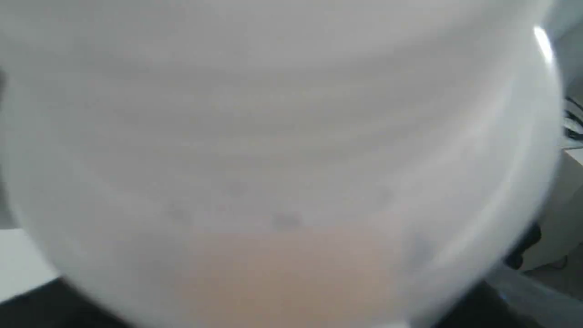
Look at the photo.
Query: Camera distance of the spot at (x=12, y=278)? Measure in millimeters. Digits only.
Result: 337
